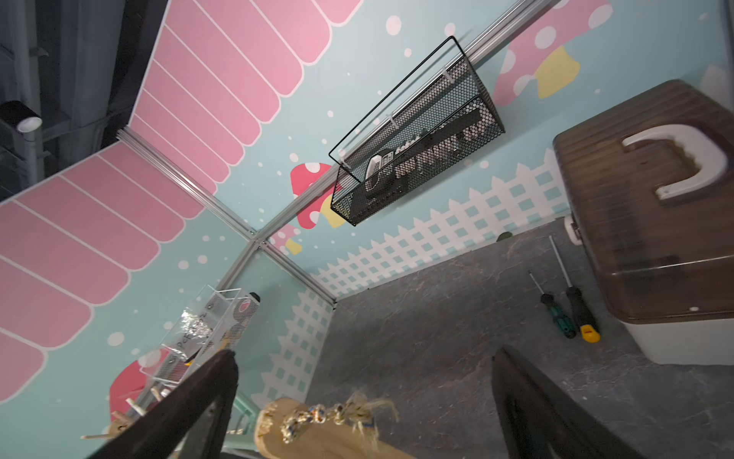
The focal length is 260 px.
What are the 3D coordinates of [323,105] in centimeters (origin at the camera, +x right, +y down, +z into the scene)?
(-9.5, -27.5, 64.7)

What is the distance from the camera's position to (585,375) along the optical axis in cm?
41.8

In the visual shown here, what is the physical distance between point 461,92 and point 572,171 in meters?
0.244

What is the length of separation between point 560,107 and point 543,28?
0.493ft

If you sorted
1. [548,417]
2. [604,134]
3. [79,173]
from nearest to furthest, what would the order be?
1. [548,417]
2. [604,134]
3. [79,173]

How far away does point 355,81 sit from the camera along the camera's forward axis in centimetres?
59.4

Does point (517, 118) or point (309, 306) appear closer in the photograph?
point (517, 118)

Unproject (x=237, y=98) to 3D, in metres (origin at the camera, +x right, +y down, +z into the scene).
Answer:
(-0.332, -0.309, 0.689)

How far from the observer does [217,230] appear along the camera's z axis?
942 mm

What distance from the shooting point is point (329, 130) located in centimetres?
68.3

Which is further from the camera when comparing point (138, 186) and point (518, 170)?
point (138, 186)

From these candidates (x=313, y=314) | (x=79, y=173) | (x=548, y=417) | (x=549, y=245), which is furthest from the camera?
(x=313, y=314)

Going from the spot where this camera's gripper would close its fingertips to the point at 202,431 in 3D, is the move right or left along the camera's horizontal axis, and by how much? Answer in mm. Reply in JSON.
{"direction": "left", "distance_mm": 51}

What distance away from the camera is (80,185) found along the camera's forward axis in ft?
2.362

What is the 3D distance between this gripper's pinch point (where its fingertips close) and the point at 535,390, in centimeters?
5.4

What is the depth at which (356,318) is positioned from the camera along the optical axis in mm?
951

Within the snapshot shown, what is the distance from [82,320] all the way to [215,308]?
288 millimetres

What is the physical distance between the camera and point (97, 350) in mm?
620

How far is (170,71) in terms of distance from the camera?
26.85 inches

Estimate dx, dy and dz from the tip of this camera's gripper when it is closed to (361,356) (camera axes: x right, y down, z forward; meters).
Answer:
(-0.001, 0.342, 0.711)

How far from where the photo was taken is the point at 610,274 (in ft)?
0.991

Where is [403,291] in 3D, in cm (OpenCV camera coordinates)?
(14.1, 21.6, 86.0)

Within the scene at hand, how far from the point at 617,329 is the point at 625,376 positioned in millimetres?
70

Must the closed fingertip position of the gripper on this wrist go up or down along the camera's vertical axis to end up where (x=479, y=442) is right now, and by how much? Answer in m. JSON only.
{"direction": "down", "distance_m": 0.317}

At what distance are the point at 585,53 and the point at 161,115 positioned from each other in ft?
3.482

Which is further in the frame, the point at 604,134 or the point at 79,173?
the point at 79,173

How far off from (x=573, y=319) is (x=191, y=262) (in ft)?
3.344
